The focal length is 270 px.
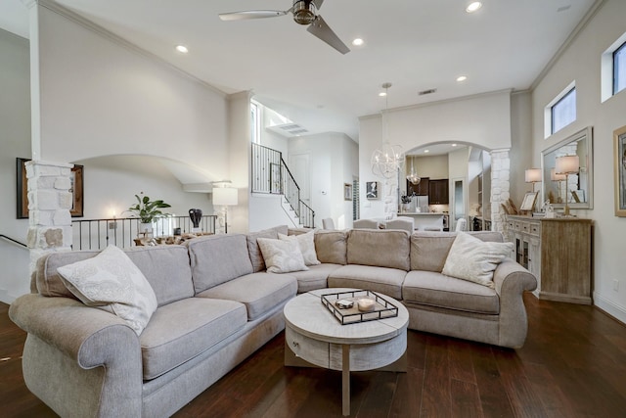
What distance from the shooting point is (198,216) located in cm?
466

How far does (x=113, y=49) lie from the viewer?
3623 mm

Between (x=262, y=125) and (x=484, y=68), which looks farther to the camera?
(x=262, y=125)

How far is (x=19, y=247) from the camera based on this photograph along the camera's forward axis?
3670 millimetres

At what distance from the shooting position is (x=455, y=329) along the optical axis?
2400 millimetres

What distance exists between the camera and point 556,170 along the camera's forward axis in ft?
12.2

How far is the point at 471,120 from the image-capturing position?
5.53 m

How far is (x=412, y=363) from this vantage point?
208 centimetres

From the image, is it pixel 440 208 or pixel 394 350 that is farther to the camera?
pixel 440 208

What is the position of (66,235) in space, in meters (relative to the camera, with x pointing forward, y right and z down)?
(3.07, -2.78, 0.30)

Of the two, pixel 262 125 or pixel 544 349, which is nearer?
pixel 544 349

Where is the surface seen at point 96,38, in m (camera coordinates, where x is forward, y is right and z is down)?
(3.44, -2.73, -2.15)

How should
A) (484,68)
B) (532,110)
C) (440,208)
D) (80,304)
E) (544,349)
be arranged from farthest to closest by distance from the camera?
(440,208) > (532,110) > (484,68) > (544,349) > (80,304)

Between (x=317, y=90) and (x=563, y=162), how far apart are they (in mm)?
3973

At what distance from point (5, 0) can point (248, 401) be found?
485 cm

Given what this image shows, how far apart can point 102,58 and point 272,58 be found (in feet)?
7.25

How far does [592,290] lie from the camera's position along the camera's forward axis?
3.31 m

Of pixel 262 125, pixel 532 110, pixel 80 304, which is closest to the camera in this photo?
pixel 80 304

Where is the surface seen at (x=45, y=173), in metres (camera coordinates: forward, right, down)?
(2.93, -2.87, -0.38)

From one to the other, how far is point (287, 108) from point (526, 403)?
626cm

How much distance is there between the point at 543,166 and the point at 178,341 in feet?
19.2

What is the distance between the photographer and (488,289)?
237 cm

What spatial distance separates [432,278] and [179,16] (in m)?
4.04
